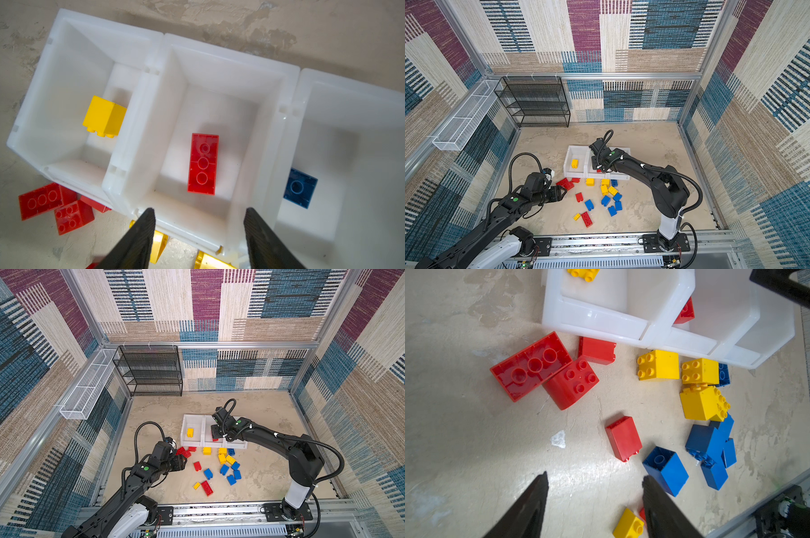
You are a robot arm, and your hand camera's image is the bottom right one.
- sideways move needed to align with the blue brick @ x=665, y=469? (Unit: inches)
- Right 3.1 in
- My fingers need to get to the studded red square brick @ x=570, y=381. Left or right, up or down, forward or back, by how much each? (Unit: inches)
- Left 1.0 in, up 1.0 in, forward 3.4 in
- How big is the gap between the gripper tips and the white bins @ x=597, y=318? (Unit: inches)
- About 5.0 in
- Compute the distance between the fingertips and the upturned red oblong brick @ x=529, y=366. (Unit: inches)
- About 4.2 in
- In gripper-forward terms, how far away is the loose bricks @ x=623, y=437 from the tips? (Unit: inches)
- About 3.2 in
